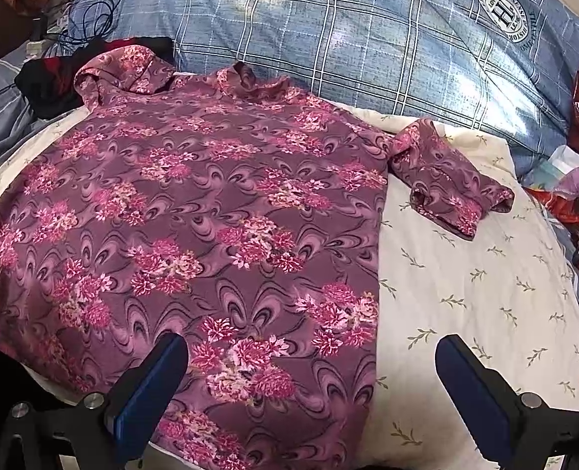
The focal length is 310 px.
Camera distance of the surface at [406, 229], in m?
Roughly 0.274 m from the viewpoint.
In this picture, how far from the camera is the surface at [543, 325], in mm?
About 205 mm from the camera.
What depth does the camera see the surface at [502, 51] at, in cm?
36.6 cm or so.
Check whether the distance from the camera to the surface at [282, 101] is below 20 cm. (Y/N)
N
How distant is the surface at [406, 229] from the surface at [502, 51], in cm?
The distance is about 42.1 cm.
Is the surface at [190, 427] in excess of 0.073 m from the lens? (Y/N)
Y
